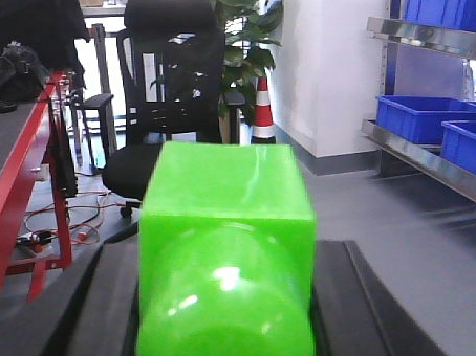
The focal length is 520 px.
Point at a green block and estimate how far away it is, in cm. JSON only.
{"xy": [228, 204], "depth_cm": 9.2}
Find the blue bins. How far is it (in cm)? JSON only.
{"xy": [419, 119], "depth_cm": 226.5}
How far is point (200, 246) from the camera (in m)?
0.085
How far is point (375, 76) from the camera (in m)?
2.682
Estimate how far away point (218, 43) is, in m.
2.246
